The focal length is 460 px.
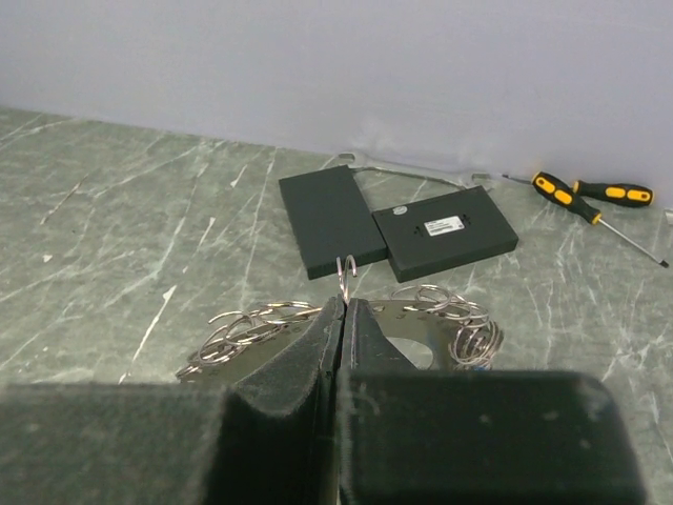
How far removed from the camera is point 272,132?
27.87 inches

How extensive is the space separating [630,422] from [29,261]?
71.4cm

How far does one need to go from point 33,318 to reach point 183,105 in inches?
14.42

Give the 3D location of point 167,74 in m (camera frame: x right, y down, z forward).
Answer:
(-0.246, -0.261, 0.681)

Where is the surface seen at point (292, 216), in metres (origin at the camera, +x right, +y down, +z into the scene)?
(-0.055, -0.046, 0.588)

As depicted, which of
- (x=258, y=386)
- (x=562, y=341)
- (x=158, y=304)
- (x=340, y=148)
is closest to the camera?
(x=258, y=386)

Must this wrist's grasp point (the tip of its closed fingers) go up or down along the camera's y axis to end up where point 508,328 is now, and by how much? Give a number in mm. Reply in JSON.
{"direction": "down", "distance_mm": 68}

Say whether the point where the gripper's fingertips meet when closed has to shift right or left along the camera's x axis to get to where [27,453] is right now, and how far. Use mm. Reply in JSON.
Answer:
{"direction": "left", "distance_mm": 26}

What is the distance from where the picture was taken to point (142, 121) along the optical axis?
0.766m

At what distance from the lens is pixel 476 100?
577 mm

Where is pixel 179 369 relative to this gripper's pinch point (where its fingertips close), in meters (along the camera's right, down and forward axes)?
(-0.170, 0.106, 0.343)

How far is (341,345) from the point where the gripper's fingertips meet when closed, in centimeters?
4.8

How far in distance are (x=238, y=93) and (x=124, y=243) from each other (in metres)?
0.264

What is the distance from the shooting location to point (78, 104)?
78.0 cm

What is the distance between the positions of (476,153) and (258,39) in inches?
13.10

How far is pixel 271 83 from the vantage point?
2.109ft

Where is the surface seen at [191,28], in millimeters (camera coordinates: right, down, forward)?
(-191, -296, 614)

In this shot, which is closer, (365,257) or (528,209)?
(365,257)

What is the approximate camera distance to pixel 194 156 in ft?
2.331

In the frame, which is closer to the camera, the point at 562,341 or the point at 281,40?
the point at 562,341

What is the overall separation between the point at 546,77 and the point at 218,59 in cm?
43.2

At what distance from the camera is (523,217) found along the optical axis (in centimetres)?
60.1

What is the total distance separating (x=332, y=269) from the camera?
551mm

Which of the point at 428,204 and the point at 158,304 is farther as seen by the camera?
the point at 428,204

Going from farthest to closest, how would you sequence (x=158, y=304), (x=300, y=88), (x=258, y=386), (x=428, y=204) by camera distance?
(x=300, y=88)
(x=428, y=204)
(x=158, y=304)
(x=258, y=386)

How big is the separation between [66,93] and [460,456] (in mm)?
902

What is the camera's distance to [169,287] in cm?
56.1
